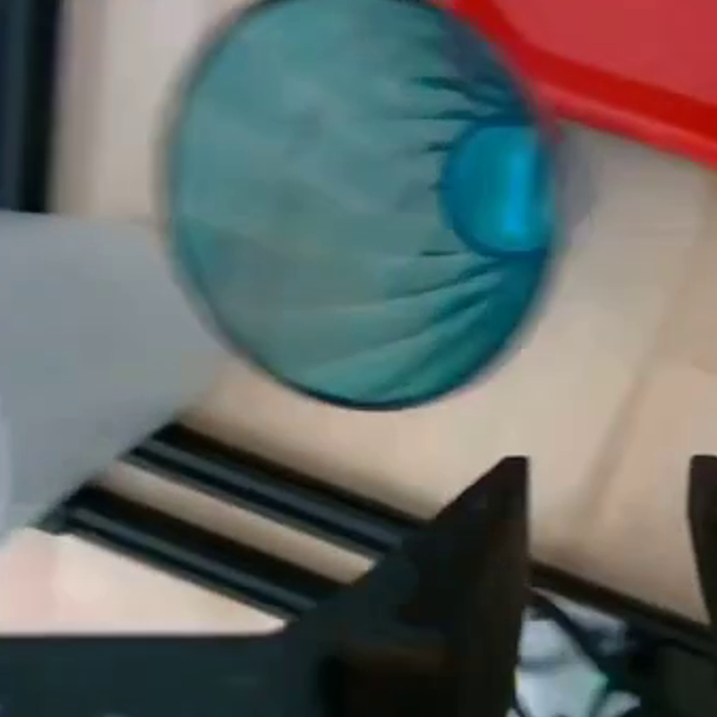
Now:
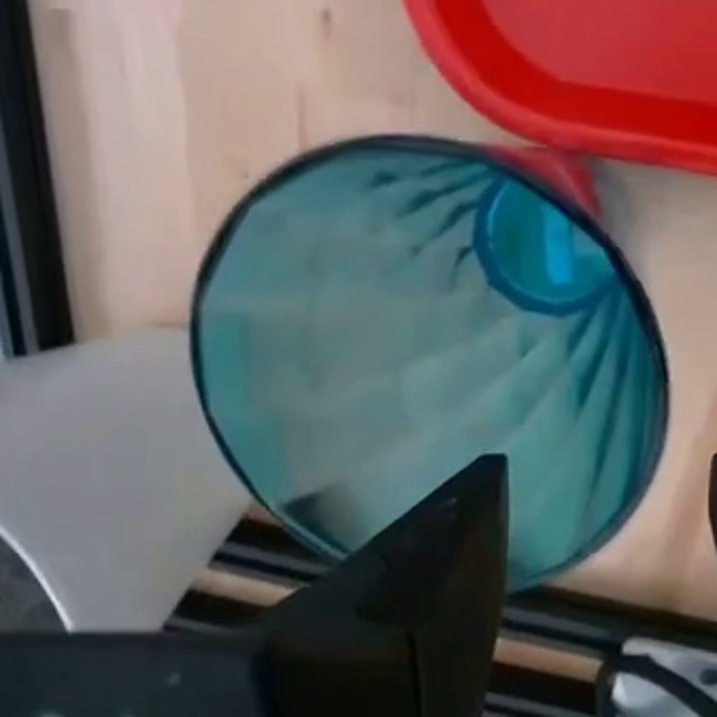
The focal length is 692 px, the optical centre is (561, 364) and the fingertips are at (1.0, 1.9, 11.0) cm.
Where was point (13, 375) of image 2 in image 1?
out of view
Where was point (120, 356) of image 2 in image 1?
[94, 234]
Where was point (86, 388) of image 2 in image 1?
[56, 246]
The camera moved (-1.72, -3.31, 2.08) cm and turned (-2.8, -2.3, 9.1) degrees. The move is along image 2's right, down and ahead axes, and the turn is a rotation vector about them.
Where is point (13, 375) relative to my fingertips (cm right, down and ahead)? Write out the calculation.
Same point in image 1: out of view, so can't triangulate
Depth by eye ≈ 22.2 cm
Right of the camera ≈ -17.8 cm
Down from the camera ≈ 0.4 cm
Offset = (right, down, depth) − fingertips = (-17.8, 0.4, 22.2) − (1.0, 1.9, 11.0) = (-18.8, -1.5, 11.2) cm
Between the fingers? no
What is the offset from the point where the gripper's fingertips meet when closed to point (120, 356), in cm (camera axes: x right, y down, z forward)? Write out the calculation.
Same point in image 1: (94, 234)
Lens distortion: small
Corrected for the turn = (94, 234) rotated by (2.8, 2.3, -9.1) degrees = (113, 275)
Disparity in y = 275 − 356 = -81 px
Pixels from centre = 275 − 364 = -89 px
Depth = (focal length × move down − pixels from centre × move ahead) / disparity = (692 × (-3.31) − (-89) × 2.08) / (-81) = (-2290.52 − (-185.12)) / (-81) = -2105.4 / (-81) = 26.0 cm
Right of the camera ≈ -16.8 cm
Down from the camera ≈ -0.3 cm
Offset = (right, down, depth) − fingertips = (-16.8, -0.3, 26.0) − (1.0, 1.9, 11.0) = (-17.8, -2.2, 15.0) cm
Between the fingers? no
